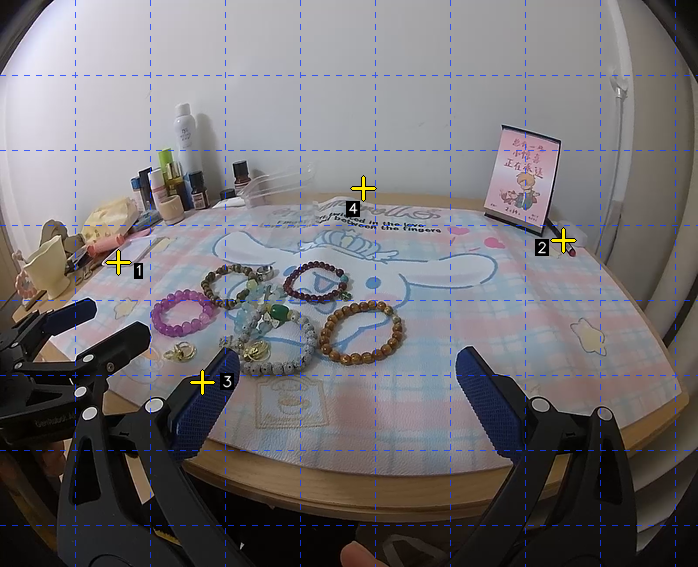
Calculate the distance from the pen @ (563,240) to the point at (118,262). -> 71.2 cm.
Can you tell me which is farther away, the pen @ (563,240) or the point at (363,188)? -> The point at (363,188).
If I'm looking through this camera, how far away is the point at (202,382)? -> 7.5 cm.
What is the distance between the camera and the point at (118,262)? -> 32.4 cm.
